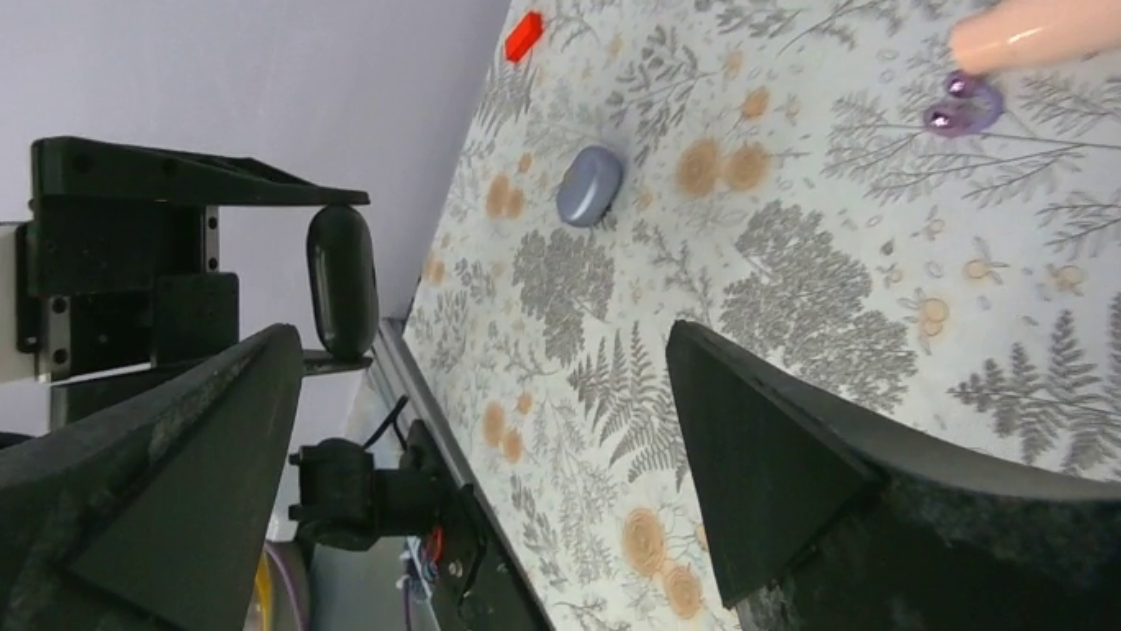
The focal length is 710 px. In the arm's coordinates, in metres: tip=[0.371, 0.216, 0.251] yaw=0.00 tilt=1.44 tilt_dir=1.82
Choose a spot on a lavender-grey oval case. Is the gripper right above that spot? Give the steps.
Lavender-grey oval case: at (590, 184)
Where the gripper would land: (1073, 424)
Offset right in the image ≈ -0.240 m
Offset up in the image ≈ 0.208 m
Image right, in the arm's axes = (cos(yaw), sin(yaw)) = (cos(0.00), sin(0.00)) = (1.000, 0.000)
Image up, in the arm's axes = (-sin(yaw), cos(yaw)) = (0.000, 1.000)
Move = offset right × image right + offset up × image up = -0.240 × (1.000, 0.000) + 0.208 × (0.000, 1.000) = (-0.240, 0.208) m
Goal = tip + move = (0.371, 0.216) + (-0.240, 0.208) = (0.131, 0.424) m
Length of the move = √((-0.240)² + 0.208²) = 0.318 m
Lined up (within 0.02 m)? 0.318 ≥ 0.02, so no
